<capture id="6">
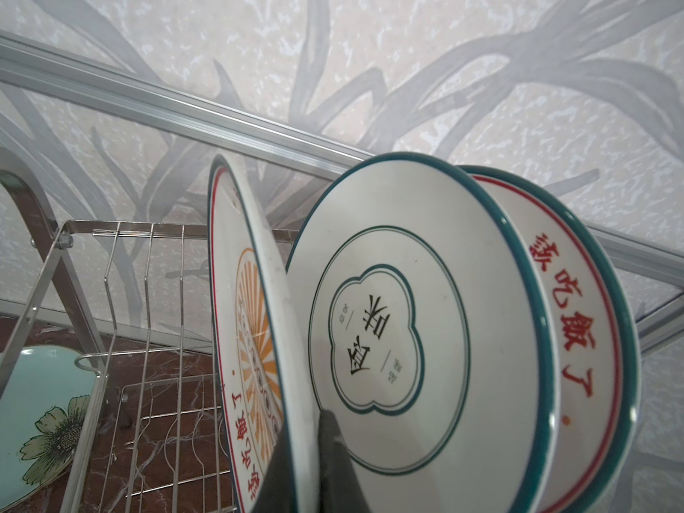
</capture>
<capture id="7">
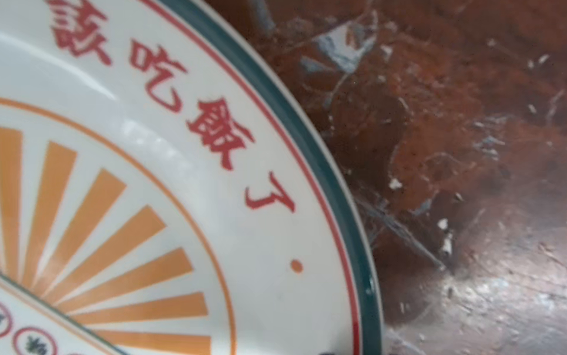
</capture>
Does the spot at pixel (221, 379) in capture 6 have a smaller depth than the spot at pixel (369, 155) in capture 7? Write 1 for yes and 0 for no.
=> 0
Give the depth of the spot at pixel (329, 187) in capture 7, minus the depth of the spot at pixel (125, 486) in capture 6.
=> -24.9cm
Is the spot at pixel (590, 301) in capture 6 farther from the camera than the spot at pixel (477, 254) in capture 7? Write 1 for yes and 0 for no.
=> 1
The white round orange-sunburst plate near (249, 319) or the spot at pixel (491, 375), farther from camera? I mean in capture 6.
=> the white round orange-sunburst plate near (249, 319)
